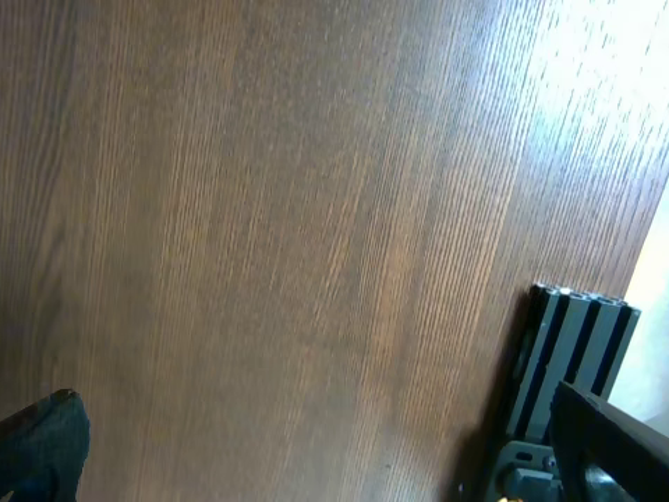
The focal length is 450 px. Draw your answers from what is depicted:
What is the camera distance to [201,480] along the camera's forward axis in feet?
1.122

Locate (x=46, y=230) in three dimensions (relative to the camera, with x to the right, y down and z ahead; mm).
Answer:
(-198, -14, 296)

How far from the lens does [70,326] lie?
0.312m

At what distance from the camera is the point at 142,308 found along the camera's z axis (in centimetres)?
31.0

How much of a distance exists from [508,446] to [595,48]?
259mm

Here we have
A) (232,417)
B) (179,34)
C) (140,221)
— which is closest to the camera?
(179,34)

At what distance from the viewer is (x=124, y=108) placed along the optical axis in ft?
0.921

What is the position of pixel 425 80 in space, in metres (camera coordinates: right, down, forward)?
(0.056, -0.106, 0.284)

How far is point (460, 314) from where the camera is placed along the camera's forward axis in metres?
0.317

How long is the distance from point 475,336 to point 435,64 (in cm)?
18.2

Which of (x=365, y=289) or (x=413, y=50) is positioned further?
(x=365, y=289)

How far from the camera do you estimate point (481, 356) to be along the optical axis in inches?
12.77

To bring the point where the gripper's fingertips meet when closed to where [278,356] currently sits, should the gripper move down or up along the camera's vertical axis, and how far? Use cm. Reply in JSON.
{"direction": "down", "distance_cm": 4.0}

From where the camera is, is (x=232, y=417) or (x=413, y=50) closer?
(x=413, y=50)

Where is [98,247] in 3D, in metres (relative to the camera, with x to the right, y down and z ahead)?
(-0.163, -0.002, 0.300)

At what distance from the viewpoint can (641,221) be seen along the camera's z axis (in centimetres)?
30.7

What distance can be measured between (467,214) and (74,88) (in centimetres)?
26.7

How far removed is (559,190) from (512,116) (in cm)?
5.7

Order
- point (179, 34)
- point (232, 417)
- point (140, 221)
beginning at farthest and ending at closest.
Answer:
point (232, 417)
point (140, 221)
point (179, 34)

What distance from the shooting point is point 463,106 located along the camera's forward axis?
28.8 cm

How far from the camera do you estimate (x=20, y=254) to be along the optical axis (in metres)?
0.299

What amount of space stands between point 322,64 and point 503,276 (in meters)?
0.182

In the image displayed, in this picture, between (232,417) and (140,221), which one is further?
(232,417)

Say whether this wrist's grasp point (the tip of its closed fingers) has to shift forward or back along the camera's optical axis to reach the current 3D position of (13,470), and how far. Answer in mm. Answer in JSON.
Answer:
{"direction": "back", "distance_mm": 24}

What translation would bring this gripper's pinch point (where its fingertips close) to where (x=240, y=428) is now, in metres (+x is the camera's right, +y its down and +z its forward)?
(-0.063, 0.098, 0.238)

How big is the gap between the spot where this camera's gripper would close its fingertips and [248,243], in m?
0.217

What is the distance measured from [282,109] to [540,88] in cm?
16.0
